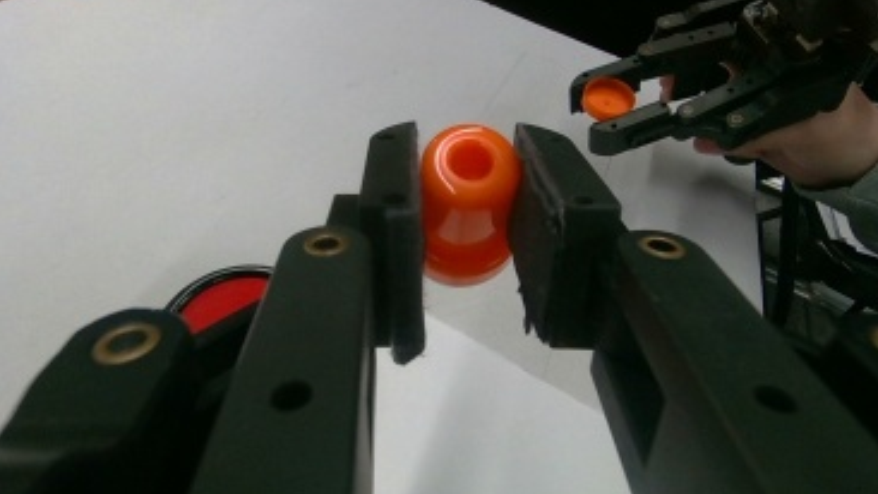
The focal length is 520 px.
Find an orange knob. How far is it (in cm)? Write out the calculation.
Location: (468, 159)
Edge pixels: (470, 125), (470, 284)
Apparent size = 284 - 125 = 159 px
Physical size ≈ 3.3 cm
Depth = focal length × physical size / apparent size = 520 × 3.3 / 159 = 10.8 cm
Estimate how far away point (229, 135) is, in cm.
29.0
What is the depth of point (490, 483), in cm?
20.0
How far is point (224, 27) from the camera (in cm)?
35.7
